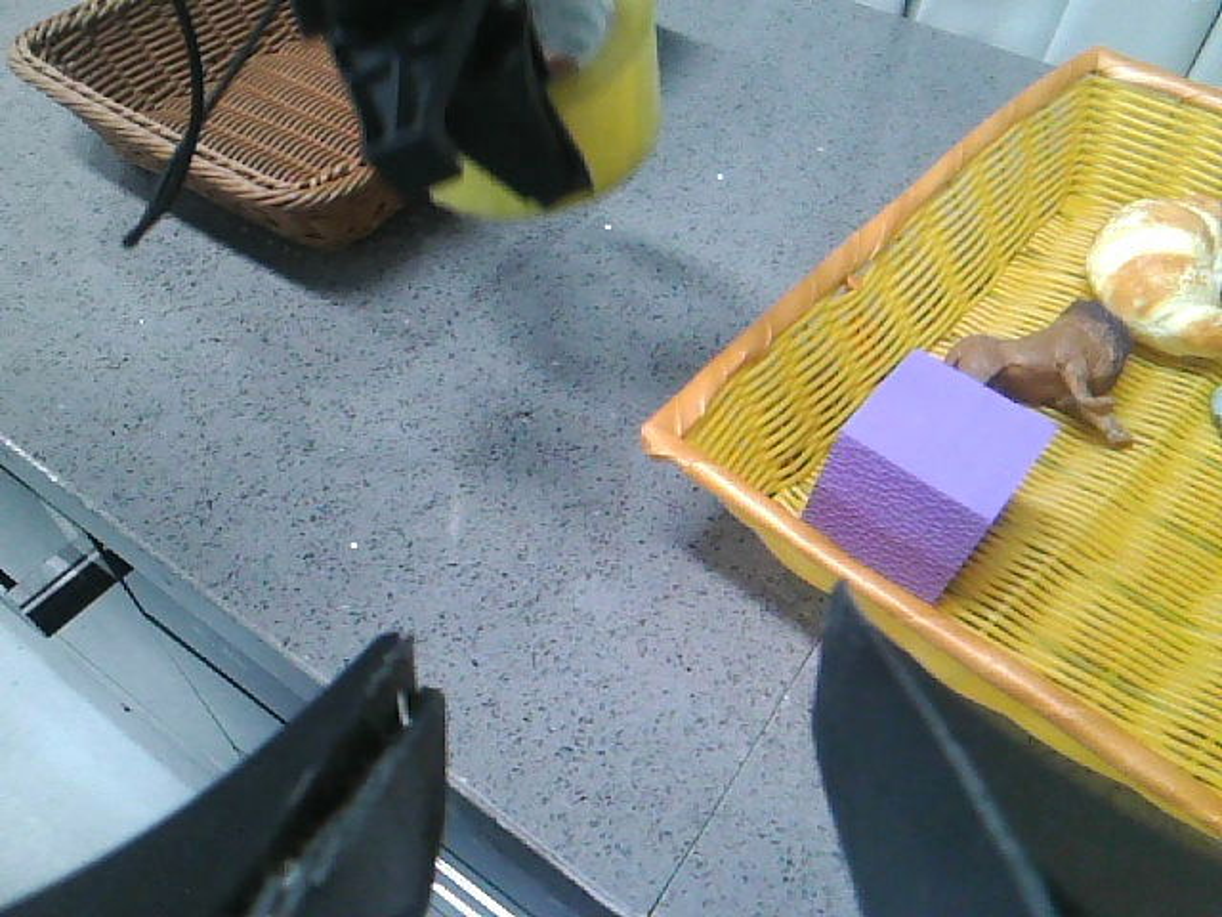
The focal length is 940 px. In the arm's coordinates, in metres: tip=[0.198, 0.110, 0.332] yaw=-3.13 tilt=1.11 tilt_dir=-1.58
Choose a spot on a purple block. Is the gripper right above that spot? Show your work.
Purple block: at (930, 474)
Going straight down, the gripper lands: below the picture
Gap right in the picture ≈ 0.113 m
Gap up in the picture ≈ 0.155 m
Picture right, in the arm's axes = (cos(yaw), sin(yaw)) = (cos(-3.13), sin(-3.13)) = (-1.000, -0.012)
Picture up, in the arm's axes = (-sin(yaw), cos(yaw)) = (0.012, -1.000)
Move = gap right * picture right + gap up * picture up = 0.113 * (-1.000, -0.012) + 0.155 * (0.012, -1.000) = (-0.111, -0.156) m
Goal = tip + move = (0.198, 0.110) + (-0.111, -0.156) = (0.087, -0.046) m
Distance to move = sqrt((-0.111)^2 + (-0.156)^2) = 0.191 m
Lined up (within 0.02 m)? 0.191 >= 0.02, so no
